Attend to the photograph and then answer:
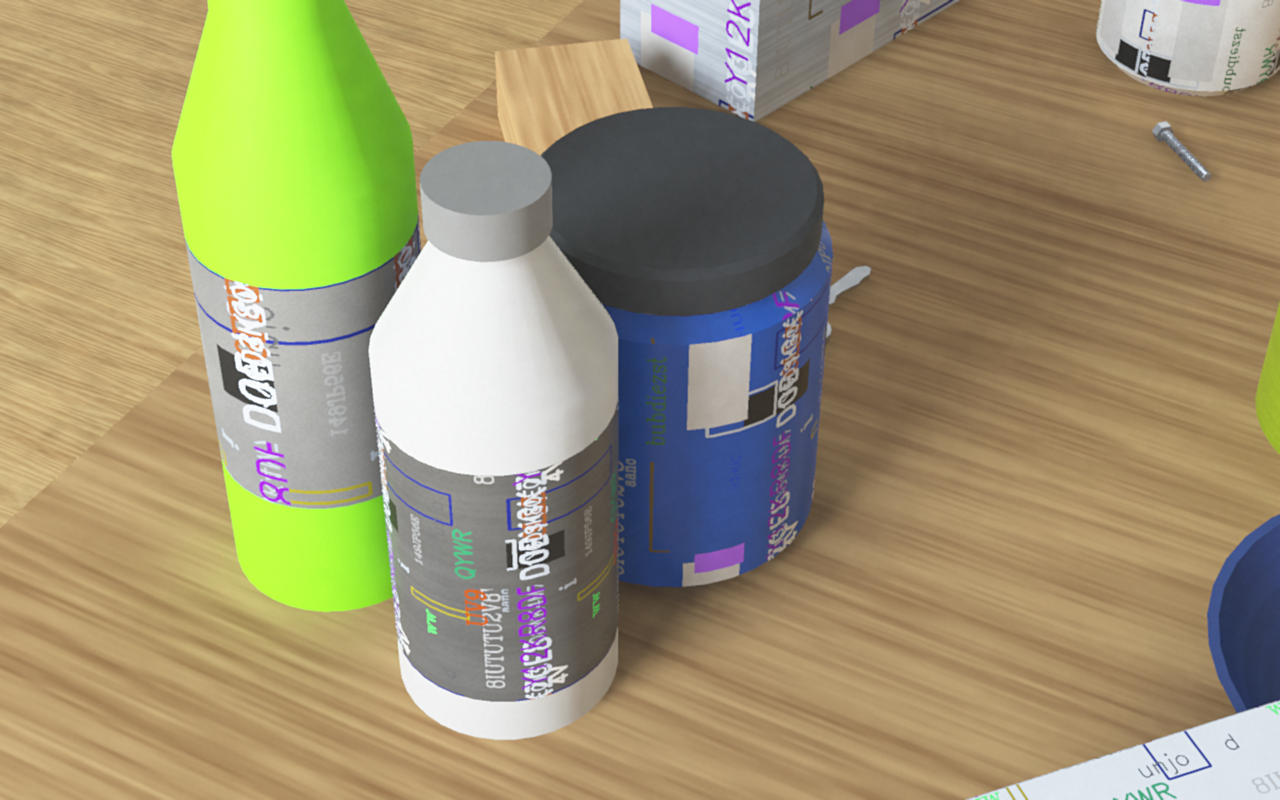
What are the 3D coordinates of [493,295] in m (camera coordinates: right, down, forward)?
(-0.034, -0.024, 0.482)

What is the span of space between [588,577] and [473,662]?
0.038 meters

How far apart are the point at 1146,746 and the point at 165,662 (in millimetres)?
269

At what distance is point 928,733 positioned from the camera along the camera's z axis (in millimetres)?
563

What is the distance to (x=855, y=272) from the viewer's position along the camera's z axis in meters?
0.715

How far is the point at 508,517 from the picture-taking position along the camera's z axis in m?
0.507

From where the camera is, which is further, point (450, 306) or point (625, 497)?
point (625, 497)

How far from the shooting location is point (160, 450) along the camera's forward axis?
647mm

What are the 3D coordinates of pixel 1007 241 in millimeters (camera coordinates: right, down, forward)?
(128, -55, 733)

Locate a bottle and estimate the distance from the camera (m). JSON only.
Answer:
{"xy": [498, 456], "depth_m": 0.494}

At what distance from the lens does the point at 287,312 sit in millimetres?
526

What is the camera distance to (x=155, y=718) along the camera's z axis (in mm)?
565

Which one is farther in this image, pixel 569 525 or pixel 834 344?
pixel 834 344

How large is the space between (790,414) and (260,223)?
0.155 m

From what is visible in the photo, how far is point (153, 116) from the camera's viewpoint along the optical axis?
2105 millimetres

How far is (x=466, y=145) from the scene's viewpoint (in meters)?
0.489

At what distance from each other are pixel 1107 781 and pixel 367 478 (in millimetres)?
215
